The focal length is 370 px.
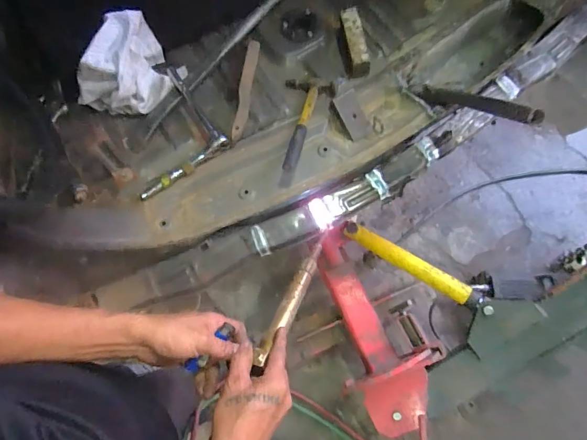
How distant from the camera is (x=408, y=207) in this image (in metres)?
1.538

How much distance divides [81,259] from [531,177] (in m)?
1.592

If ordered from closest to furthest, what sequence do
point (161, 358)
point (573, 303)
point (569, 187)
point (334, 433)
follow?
point (161, 358) → point (573, 303) → point (334, 433) → point (569, 187)

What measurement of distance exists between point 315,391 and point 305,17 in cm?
113.1

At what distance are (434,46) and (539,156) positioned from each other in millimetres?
977

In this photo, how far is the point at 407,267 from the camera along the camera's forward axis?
1.114 meters

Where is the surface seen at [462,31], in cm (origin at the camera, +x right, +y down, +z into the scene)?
(38.6, -43.1, 84.2)

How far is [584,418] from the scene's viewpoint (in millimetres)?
1201

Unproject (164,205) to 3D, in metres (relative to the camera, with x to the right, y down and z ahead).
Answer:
(-0.244, -0.027, 0.696)

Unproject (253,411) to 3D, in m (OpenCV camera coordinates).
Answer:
(-0.042, 0.201, 0.386)

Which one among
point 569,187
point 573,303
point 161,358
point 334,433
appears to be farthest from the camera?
point 569,187

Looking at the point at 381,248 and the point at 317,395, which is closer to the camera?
the point at 381,248

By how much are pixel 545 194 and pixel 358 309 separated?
941 millimetres

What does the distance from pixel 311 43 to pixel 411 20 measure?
240mm

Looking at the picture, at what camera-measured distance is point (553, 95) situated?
1660 mm

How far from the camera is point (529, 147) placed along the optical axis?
158.1 cm

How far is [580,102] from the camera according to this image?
163.1 cm

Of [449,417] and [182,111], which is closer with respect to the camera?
[182,111]

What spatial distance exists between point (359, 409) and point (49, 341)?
110.2 cm

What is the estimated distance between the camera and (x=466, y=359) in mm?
1021

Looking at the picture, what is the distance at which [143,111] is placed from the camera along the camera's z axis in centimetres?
76.6

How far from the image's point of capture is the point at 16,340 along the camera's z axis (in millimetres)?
368
